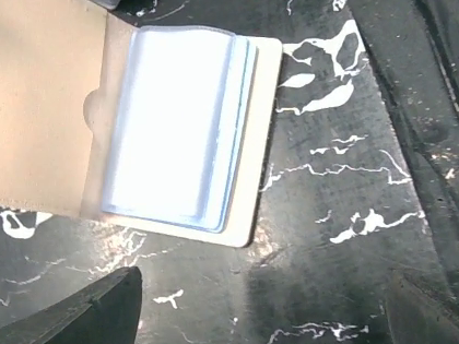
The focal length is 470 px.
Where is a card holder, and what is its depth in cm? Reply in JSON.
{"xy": [44, 56], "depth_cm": 20.7}
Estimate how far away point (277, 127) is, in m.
0.236
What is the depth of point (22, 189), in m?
0.203
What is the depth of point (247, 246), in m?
0.235
